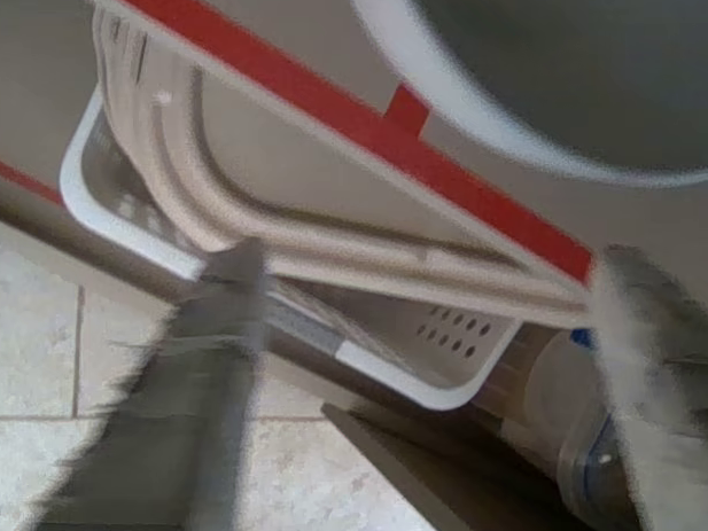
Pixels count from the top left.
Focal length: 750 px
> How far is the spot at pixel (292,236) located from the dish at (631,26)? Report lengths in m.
About 0.143 metres.
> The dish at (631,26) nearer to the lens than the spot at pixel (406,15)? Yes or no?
No.
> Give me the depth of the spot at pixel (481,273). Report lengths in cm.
About 28.8 centimetres.
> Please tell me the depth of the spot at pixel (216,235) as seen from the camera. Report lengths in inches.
About 10.6 inches.
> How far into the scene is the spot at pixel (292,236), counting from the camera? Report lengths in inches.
About 10.7 inches.
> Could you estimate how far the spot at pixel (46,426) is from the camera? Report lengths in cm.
About 62.4 centimetres.
